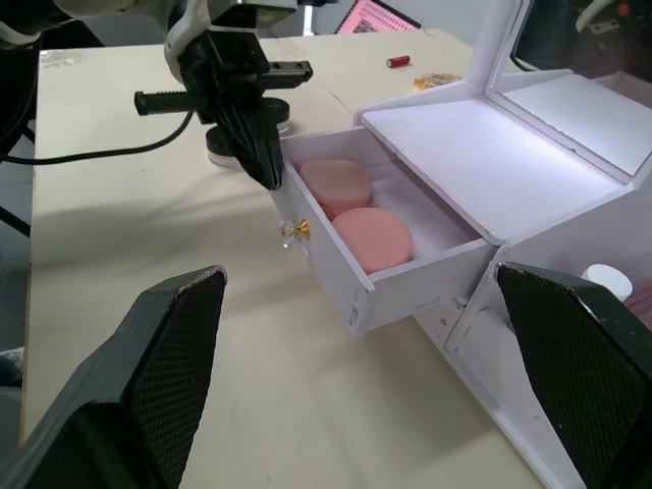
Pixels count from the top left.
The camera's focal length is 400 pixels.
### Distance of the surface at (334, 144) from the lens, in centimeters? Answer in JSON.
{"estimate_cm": 29.9}

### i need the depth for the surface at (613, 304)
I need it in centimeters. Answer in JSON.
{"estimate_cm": 7.2}

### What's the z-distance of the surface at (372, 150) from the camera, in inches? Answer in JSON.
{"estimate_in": 12.5}

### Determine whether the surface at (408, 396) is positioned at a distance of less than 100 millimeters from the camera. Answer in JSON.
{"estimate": false}

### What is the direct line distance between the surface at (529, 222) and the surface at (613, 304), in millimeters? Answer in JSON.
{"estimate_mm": 168}

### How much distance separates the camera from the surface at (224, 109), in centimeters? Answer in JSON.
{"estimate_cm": 25.7}

